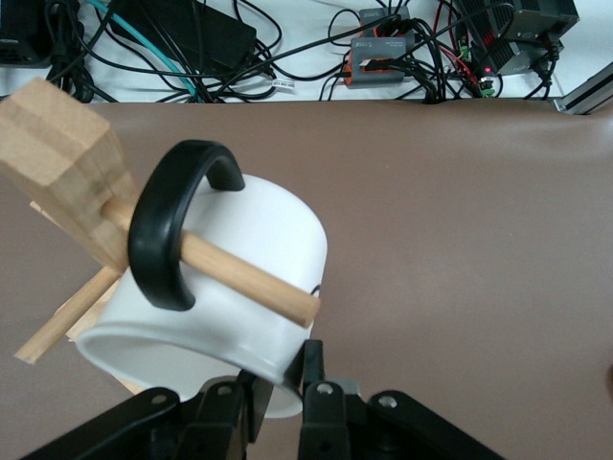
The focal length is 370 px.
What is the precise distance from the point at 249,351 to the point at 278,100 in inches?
18.88

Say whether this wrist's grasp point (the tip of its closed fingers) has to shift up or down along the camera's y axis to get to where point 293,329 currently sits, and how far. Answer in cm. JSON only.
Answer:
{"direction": "up", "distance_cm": 2.6}

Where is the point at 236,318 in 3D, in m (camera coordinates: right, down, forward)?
(-0.025, 0.029, 0.128)

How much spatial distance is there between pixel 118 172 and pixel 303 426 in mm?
92

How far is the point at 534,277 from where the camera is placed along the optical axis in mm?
544

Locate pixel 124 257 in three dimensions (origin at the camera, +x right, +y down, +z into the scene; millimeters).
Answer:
(-74, 9, 148)

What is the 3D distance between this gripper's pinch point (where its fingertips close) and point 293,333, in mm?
33

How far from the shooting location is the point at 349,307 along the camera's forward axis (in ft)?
1.515

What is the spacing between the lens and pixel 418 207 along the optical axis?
53.2cm

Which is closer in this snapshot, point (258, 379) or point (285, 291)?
point (285, 291)

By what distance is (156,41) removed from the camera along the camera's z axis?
48.2cm

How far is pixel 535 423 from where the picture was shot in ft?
1.555

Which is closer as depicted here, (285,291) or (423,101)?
(285,291)

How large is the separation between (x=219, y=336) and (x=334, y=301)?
343 mm

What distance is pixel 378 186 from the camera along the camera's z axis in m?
0.527

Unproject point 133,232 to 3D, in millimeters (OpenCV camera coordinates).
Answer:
(-50, 0, 105)

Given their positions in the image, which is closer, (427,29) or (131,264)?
(131,264)

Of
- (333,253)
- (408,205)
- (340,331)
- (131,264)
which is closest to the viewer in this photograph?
(131,264)

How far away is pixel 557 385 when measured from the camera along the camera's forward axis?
19.63 inches

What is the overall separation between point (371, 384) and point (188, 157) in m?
0.396

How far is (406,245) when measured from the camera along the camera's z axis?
1.669ft

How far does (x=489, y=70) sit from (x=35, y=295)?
0.744 m

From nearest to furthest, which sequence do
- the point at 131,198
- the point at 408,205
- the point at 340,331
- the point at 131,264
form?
1. the point at 131,264
2. the point at 131,198
3. the point at 340,331
4. the point at 408,205

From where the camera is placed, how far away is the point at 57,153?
9.7 cm

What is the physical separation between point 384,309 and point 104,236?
394 mm

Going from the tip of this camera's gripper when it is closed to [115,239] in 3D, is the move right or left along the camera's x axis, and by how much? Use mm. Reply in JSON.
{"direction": "left", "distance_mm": 60}

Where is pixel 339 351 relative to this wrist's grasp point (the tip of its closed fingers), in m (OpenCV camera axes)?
(0.046, 0.077, 0.277)
